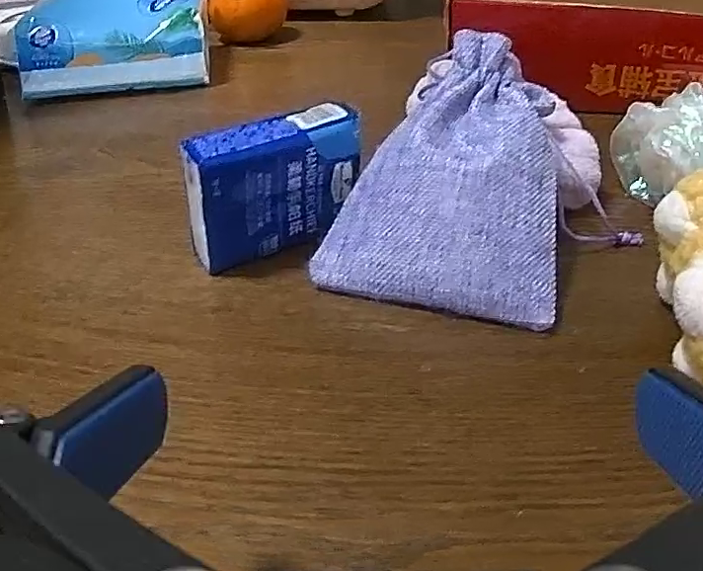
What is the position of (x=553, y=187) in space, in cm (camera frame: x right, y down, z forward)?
(8.0, -3.8, 28.6)

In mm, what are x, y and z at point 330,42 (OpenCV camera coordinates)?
(-18, -191, 565)

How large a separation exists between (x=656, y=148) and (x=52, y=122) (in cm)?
36.4

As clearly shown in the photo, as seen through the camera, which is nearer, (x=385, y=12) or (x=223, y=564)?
(x=223, y=564)

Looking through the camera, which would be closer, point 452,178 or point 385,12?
point 452,178

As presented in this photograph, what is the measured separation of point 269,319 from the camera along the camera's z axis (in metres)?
0.276

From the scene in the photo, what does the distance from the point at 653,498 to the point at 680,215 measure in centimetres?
10.2

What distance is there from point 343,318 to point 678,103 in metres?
0.190

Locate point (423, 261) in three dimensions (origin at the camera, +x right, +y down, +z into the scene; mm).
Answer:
(26, -9, 274)

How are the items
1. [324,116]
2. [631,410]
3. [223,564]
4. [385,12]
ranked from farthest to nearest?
[385,12] → [324,116] → [631,410] → [223,564]

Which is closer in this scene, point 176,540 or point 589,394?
point 176,540

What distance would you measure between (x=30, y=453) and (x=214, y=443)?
0.453 ft

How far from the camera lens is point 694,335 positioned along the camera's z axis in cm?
20.7

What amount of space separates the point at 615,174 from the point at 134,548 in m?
0.347

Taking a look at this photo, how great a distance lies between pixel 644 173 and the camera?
328 mm

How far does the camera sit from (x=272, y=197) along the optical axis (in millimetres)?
293

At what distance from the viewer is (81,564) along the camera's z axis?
6.9 cm

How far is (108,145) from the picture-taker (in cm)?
41.1

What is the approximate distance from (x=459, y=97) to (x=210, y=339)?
14.3 centimetres

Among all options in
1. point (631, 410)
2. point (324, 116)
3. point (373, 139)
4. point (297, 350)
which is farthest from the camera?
point (373, 139)

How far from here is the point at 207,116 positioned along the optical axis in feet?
1.456

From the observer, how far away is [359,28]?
0.603m

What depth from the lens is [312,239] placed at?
0.319m
